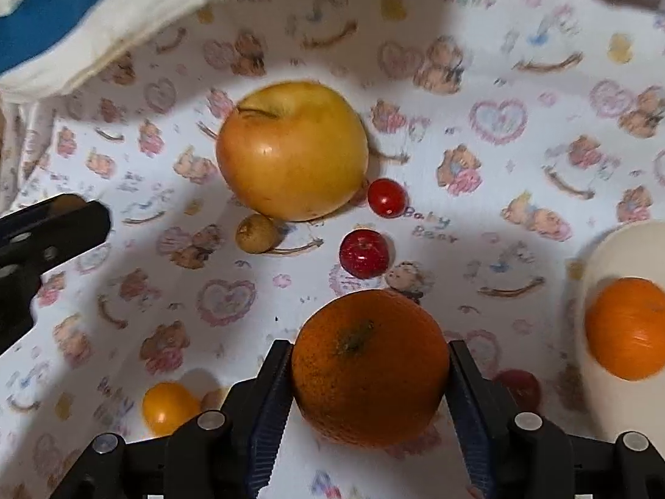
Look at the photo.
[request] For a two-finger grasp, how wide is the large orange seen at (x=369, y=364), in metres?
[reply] 0.045
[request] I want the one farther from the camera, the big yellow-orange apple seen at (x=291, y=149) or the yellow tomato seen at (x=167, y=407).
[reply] big yellow-orange apple
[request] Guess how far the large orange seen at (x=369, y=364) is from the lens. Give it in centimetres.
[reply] 9.2
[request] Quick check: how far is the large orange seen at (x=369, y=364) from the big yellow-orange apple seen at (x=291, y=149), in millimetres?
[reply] 129
